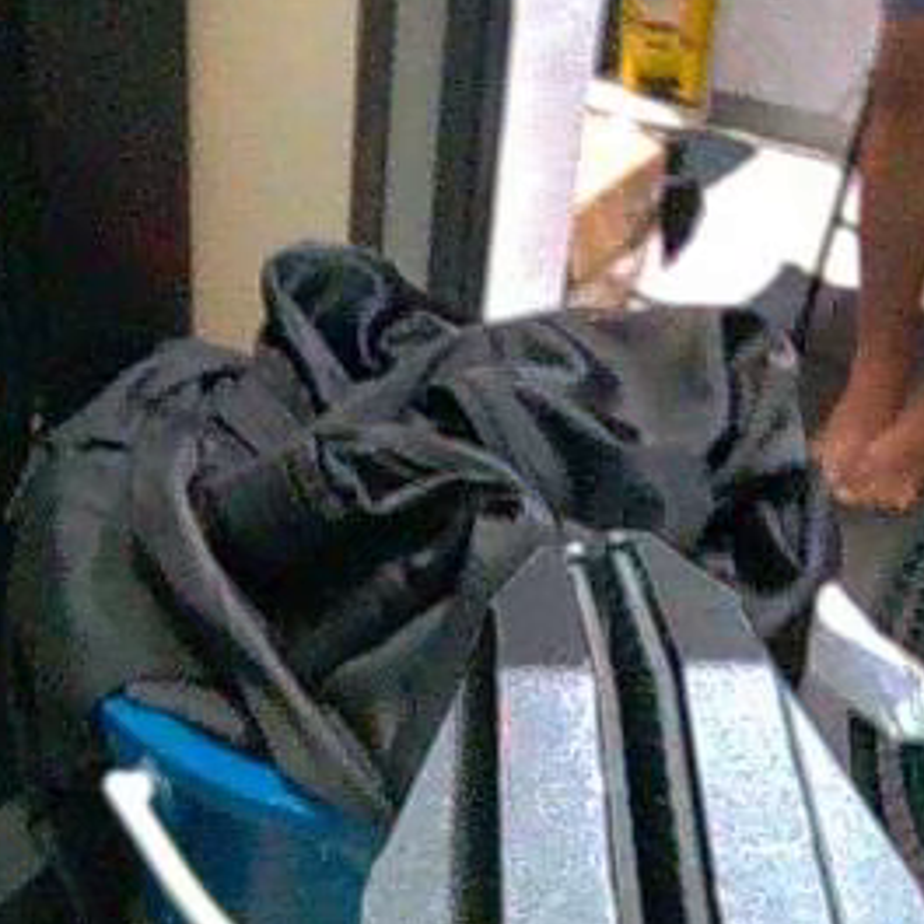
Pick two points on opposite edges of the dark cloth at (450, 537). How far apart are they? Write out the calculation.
Real size ≈ 31.4 cm
Opposite edges: (15, 524), (833, 550)
Apparent size = √((833 − 15)² + (550 − 524)²) = 818 px
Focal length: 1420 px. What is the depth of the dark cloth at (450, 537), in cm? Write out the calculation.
Depth = focal length × real size / apparent size = 1420 × 31.4 / 818 = 54.5 cm
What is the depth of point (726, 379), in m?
0.57
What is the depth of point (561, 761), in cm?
7.8
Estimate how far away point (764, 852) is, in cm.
7.5
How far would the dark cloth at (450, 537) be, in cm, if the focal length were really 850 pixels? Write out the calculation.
Depth = focal length × real size / apparent size = 850 × 31.4 / 818 = 32.6 cm
